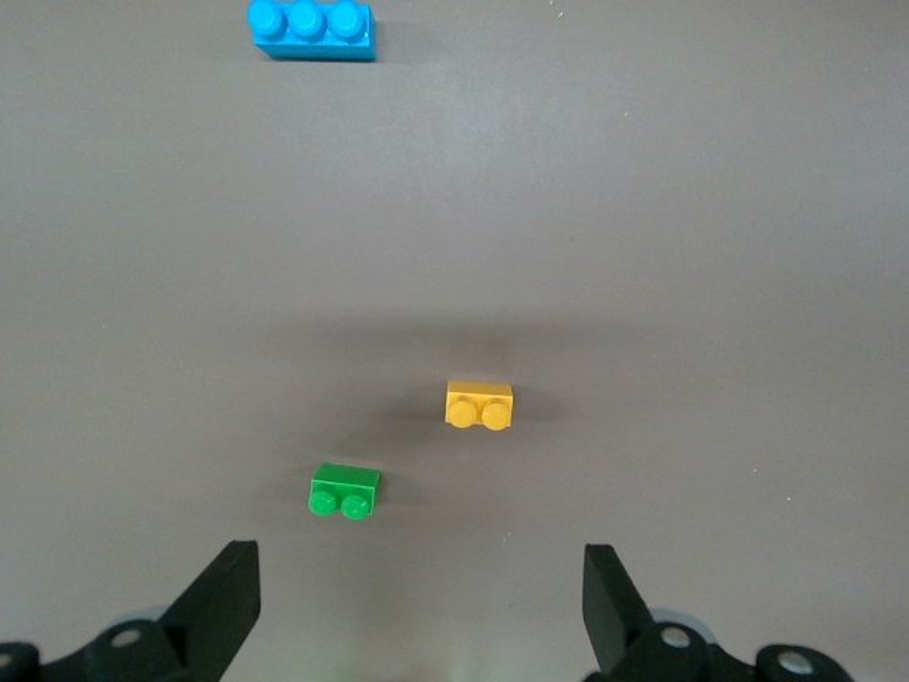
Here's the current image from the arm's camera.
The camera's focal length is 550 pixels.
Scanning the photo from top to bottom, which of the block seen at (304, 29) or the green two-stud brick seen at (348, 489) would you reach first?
the block
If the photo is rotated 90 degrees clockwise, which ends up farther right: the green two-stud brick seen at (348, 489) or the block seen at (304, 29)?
the block
